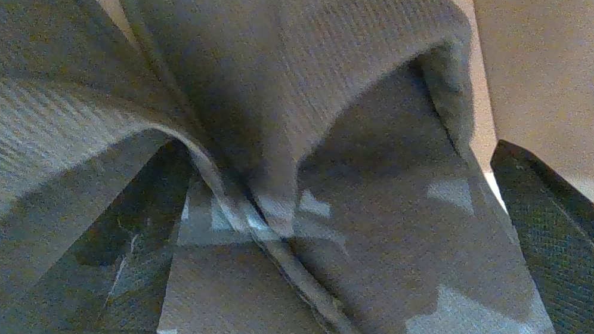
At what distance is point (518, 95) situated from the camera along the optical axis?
193 millimetres

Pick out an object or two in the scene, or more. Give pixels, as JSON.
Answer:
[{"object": "pale panel", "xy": [578, 53]}]

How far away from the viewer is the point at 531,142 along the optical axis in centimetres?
19.2

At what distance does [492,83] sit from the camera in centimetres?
20.6

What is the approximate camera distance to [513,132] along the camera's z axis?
20.1 cm

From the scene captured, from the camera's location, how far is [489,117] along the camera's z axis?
0.696 feet
